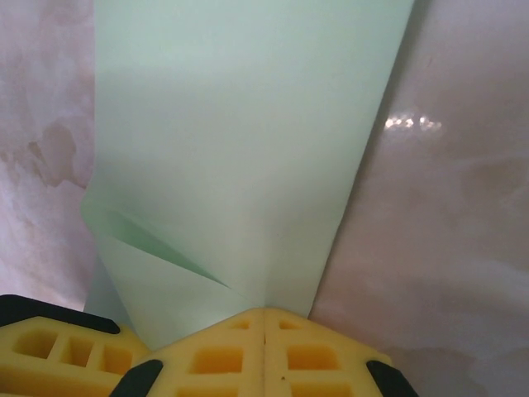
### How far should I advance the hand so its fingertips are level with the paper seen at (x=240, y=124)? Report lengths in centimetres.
1.4 cm in the pointing direction.

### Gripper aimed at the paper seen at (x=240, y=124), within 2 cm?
no

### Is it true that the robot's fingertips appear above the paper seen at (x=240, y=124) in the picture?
No.

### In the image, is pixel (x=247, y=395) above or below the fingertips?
Pixel (x=247, y=395) appears below the fingertips in the image.

